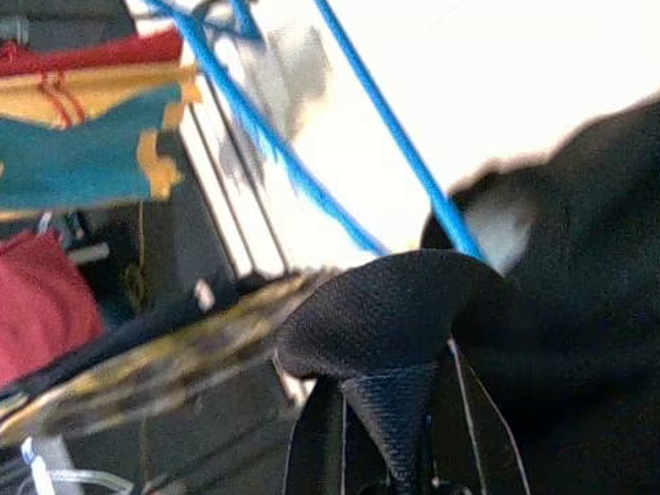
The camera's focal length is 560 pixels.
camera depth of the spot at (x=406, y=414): 75mm
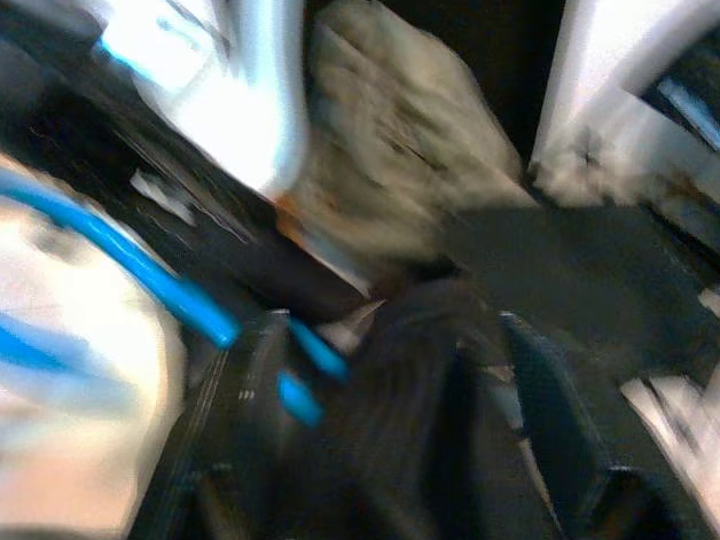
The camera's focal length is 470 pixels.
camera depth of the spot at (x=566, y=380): 79mm
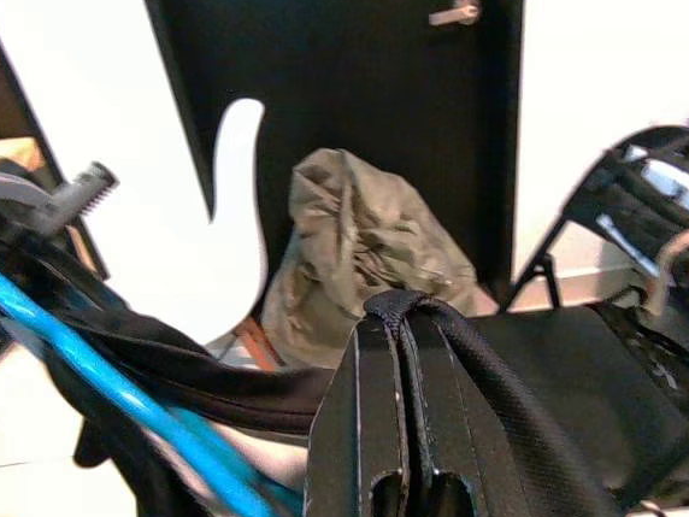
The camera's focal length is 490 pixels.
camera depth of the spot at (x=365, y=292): 1031mm
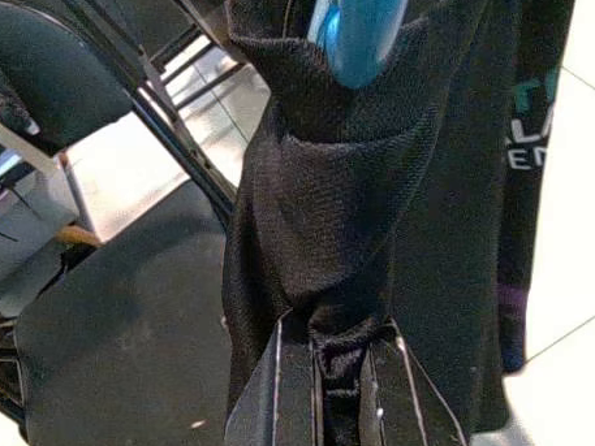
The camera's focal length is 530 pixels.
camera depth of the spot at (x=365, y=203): 76mm
